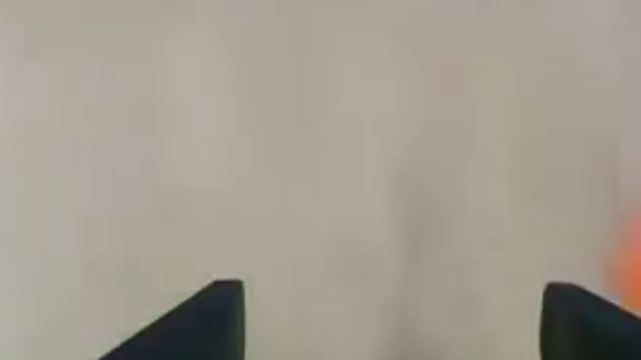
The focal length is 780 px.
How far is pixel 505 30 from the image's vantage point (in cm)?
35.5

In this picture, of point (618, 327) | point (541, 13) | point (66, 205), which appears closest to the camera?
point (618, 327)

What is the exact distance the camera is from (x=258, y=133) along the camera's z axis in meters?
0.32

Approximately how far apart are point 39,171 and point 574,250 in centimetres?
22.1

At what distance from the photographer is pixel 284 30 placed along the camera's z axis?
0.34 metres

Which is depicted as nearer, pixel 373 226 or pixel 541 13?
pixel 373 226

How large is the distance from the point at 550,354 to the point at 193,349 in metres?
0.05

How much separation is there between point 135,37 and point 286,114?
71 mm

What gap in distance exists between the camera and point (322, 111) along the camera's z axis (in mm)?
329

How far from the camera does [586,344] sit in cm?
9.0

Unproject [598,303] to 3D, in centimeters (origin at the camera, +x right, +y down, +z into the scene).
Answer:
(3.5, 1.6, 9.9)

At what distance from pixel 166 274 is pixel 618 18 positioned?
0.784 feet

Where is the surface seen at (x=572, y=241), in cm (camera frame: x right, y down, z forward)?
(10.7, 2.6, 32.8)

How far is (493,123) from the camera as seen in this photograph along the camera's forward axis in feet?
1.11

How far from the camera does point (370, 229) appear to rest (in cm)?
31.6

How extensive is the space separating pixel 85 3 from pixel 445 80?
158 mm

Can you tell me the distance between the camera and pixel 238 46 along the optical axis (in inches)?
13.10

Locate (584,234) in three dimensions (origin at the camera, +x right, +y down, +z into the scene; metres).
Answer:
(0.112, 0.023, 0.330)

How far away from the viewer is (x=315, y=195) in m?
0.32

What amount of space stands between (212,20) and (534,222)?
16.2cm

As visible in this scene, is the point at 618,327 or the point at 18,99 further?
the point at 18,99

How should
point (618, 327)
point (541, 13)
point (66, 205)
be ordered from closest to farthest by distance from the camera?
point (618, 327)
point (66, 205)
point (541, 13)
